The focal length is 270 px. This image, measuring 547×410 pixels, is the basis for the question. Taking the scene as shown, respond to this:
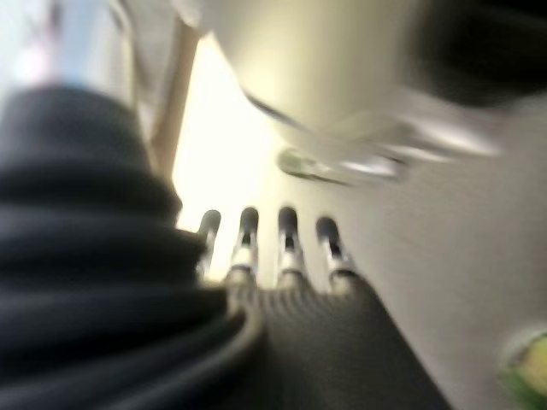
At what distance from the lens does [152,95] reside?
46.8 centimetres

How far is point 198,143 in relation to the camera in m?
0.618

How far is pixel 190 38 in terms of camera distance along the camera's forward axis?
1.601 ft

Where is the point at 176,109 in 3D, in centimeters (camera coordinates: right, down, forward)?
(-15.6, -15.5, 54.3)

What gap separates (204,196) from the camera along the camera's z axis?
24.48 inches

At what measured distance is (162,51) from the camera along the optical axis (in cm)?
44.9

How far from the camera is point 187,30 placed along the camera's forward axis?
0.474 metres

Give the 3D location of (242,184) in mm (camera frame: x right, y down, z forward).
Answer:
(-27, -6, 608)

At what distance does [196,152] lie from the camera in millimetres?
620

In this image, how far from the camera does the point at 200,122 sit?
2.009 feet

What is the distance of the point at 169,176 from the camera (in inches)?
24.21
